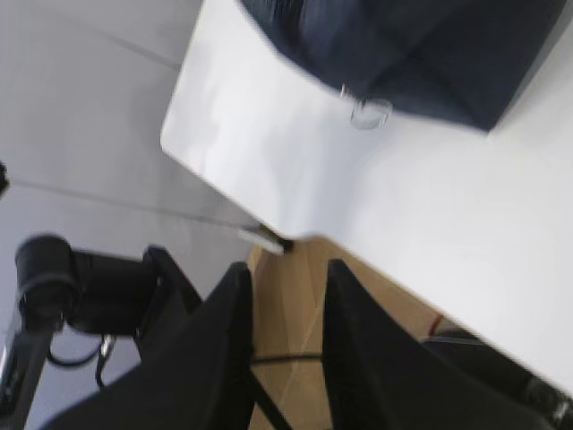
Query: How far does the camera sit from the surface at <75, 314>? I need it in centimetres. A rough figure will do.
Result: 55 cm
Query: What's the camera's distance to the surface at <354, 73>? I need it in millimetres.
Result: 258 mm
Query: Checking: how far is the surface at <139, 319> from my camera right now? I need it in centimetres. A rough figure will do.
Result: 61 cm
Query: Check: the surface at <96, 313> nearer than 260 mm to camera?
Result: No
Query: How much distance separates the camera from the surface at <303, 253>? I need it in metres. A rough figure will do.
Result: 1.64 m
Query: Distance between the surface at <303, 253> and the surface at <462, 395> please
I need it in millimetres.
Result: 1586 mm
